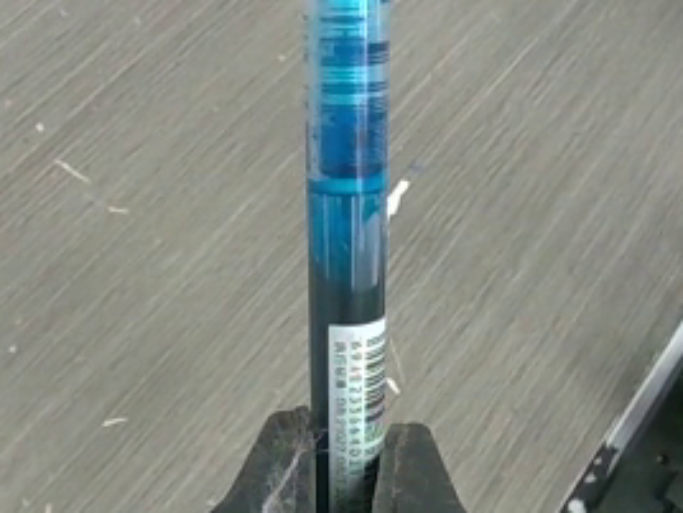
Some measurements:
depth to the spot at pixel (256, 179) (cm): 47.0
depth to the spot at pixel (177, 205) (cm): 45.2
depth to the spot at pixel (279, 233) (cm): 46.3
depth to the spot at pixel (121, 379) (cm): 41.3
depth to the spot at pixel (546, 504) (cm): 45.0
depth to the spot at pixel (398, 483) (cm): 11.2
